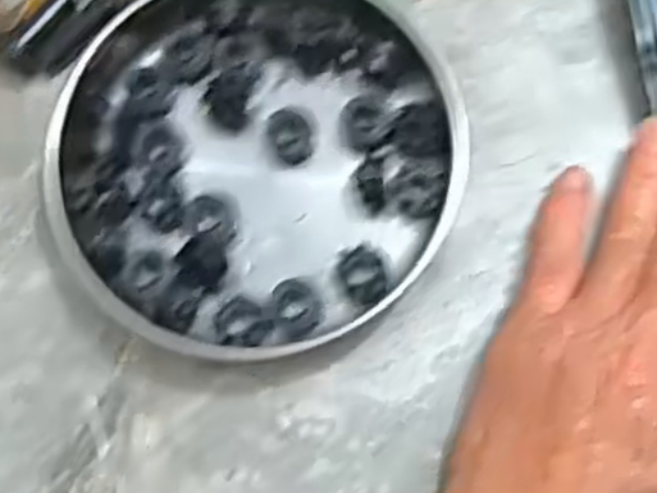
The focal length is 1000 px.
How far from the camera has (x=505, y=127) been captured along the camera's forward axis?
0.366 metres

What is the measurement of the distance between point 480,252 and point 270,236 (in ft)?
0.249

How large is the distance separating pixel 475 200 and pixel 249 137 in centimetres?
8.7

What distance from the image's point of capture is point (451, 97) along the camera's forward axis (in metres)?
0.340

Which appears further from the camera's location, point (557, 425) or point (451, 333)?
point (451, 333)

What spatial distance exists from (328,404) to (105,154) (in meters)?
0.119

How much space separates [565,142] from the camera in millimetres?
358

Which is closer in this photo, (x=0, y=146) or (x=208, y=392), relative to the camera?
(x=208, y=392)

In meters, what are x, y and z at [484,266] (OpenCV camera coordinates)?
(0.056, 0.007, 0.354)

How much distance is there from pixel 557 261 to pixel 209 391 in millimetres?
130

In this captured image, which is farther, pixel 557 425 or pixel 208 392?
pixel 208 392

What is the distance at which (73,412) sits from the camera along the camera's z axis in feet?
1.170

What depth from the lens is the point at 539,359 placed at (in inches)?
12.39

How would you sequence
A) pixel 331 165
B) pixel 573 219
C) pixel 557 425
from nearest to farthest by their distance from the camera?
pixel 557 425 → pixel 573 219 → pixel 331 165

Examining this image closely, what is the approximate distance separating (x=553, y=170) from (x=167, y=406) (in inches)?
6.37

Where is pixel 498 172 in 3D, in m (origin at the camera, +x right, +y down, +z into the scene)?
(0.063, -0.027, 0.363)

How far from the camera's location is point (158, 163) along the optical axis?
0.375 metres

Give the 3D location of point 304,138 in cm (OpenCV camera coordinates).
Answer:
(-0.9, -3.9, 36.5)

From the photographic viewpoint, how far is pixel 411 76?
1.190ft

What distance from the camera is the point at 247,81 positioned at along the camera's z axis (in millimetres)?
377

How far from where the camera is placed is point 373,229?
1.182 feet

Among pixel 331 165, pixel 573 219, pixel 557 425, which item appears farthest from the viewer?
pixel 331 165

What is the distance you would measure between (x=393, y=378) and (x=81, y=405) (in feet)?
0.360
